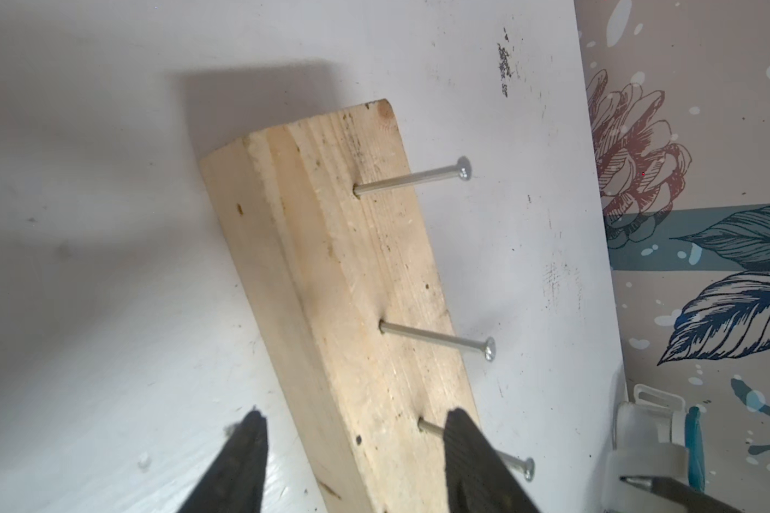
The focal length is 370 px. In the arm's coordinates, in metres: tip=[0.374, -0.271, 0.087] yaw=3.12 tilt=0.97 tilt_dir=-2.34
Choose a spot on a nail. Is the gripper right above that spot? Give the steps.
Nail: at (391, 185)
Going straight down, the gripper lands at: (226, 379)
Gap right in the image: about 0.035 m
Gap up in the image: about 0.070 m
Image right, in the arm's axes = (cos(yaw), sin(yaw)) = (cos(3.12), sin(3.12)) = (-1.000, 0.022)
Image up, in the arm's axes = (-sin(yaw), cos(yaw)) = (-0.022, -1.000)
Move = gap right * image right + gap up * image up = 0.035 * (-1.000, 0.022) + 0.070 * (-0.022, -1.000) = (-0.037, -0.069) m
Target = tip + move = (0.374, -0.271) + (-0.037, -0.069) = (0.337, -0.340) m
Distance to move = sqrt((-0.037)^2 + (-0.069)^2) = 0.078 m
Lined up (within 0.02 m)? 0.078 >= 0.02, so no
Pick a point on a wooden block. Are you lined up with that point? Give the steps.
Wooden block: at (332, 253)
Going straight down, the gripper lands at: (226, 379)
Gap right in the image: about 0.018 m
Gap up in the image: about 0.044 m
Image right, in the arm's axes = (cos(yaw), sin(yaw)) = (cos(3.12), sin(3.12)) = (-1.000, 0.022)
Image up, in the arm's axes = (-sin(yaw), cos(yaw)) = (-0.022, -1.000)
Move = gap right * image right + gap up * image up = 0.018 * (-1.000, 0.022) + 0.044 * (-0.022, -1.000) = (-0.019, -0.044) m
Target = tip + move = (0.374, -0.271) + (-0.019, -0.044) = (0.355, -0.315) m
Distance to move = sqrt((-0.019)^2 + (-0.044)^2) = 0.048 m
Lined up (within 0.02 m)? 0.048 >= 0.02, so no
